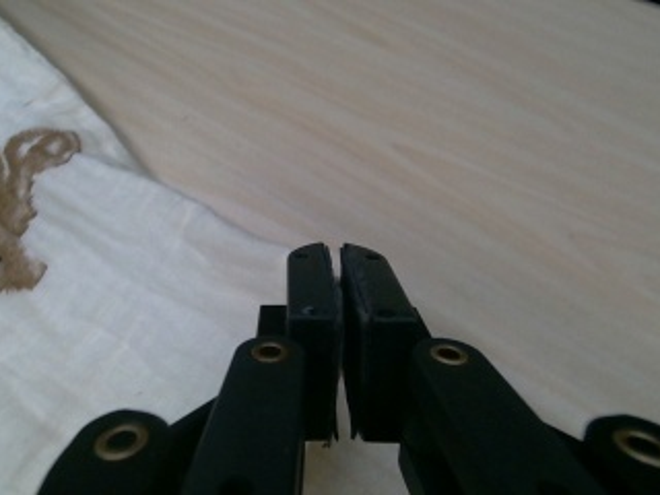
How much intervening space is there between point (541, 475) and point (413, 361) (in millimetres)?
24

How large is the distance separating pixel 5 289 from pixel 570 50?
0.851ft

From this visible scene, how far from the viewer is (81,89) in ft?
0.626

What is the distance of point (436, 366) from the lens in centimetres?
6.9

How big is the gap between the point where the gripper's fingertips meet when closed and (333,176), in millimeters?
71

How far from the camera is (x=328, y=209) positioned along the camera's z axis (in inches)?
6.56

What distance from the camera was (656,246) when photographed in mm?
168

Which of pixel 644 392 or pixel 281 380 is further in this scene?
pixel 644 392

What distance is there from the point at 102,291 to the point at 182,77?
0.111m

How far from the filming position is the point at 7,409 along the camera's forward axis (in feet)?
0.346

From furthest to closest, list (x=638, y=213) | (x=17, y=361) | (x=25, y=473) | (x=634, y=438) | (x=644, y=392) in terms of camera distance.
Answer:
(x=638, y=213) > (x=644, y=392) > (x=17, y=361) > (x=25, y=473) > (x=634, y=438)

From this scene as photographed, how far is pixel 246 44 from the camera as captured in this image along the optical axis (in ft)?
0.699

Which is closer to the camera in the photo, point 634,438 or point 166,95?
point 634,438

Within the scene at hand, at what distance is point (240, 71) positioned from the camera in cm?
20.3

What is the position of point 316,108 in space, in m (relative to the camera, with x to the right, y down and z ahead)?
(-0.006, -0.060, 0.194)

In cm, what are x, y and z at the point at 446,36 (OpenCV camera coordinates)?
(5.6, -10.4, 22.5)

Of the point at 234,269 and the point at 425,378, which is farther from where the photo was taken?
the point at 234,269

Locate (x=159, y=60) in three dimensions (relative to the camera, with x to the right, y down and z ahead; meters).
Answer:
(-0.080, -0.088, 0.204)

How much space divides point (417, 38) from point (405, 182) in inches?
3.59

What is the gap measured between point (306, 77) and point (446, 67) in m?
0.066

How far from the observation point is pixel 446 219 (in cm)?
16.8

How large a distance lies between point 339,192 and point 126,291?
0.273 ft

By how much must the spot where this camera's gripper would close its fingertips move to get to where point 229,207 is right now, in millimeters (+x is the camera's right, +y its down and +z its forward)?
(-35, -21, 51)

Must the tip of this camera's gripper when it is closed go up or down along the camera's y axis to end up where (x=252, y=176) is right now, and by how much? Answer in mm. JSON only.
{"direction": "up", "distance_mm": 34}

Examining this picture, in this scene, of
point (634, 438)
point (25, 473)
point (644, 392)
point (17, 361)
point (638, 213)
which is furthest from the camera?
point (638, 213)

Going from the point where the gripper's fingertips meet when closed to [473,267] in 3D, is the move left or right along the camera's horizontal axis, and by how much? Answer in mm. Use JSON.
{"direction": "right", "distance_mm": 50}

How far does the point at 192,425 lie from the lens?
0.061 meters
